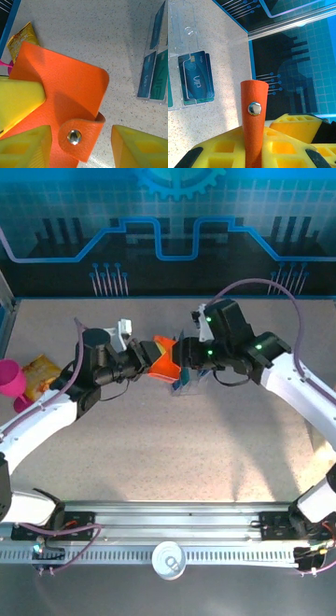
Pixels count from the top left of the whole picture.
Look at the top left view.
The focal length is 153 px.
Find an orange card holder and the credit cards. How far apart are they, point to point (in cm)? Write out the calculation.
Orange card holder: pixel (59, 82), depth ~ 10.8 cm
Credit cards: pixel (158, 79), depth ~ 26.1 cm
Difference in the image plane ~ 15.1 cm
Depth difference = 26.1 - 10.8 = 15.3 cm
Distance = sqrt(difference in the image plane**2 + depth difference**2) = sqrt(15.1**2 + 15.3**2) = 21.5 cm
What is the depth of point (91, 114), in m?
0.103
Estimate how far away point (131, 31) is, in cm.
35.1
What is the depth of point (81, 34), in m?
0.423
